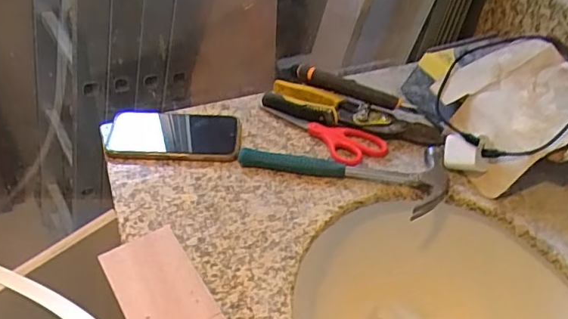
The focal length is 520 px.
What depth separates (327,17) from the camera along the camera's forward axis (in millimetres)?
1007

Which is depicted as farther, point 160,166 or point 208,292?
point 160,166

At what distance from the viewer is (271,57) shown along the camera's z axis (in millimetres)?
936

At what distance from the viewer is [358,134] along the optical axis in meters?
0.692

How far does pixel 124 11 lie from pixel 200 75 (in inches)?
14.84

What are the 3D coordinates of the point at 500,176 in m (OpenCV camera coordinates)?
(0.251, 0.020, 0.627)

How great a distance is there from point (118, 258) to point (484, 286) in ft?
1.550

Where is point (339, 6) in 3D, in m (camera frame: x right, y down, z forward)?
(0.106, -0.295, 0.997)

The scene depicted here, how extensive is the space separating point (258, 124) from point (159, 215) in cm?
19.9

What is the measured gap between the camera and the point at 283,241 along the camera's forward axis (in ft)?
1.881

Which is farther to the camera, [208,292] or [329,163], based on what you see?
[329,163]

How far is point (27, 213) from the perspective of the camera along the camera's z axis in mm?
1754

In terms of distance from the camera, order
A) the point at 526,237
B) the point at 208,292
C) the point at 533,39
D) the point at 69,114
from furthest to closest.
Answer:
the point at 69,114 → the point at 533,39 → the point at 526,237 → the point at 208,292

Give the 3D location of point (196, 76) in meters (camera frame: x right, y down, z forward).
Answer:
(-0.174, -0.164, 1.008)

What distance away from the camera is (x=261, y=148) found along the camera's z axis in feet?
2.241

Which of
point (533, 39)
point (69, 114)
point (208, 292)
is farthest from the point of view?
point (69, 114)

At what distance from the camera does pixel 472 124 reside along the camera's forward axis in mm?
652

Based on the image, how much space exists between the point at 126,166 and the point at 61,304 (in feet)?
0.799

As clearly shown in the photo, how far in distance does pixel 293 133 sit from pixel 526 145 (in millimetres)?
279

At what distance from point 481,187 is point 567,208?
3.77 inches

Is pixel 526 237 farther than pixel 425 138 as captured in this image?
No

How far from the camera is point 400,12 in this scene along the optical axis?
87.4 centimetres

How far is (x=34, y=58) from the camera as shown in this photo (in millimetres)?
1384
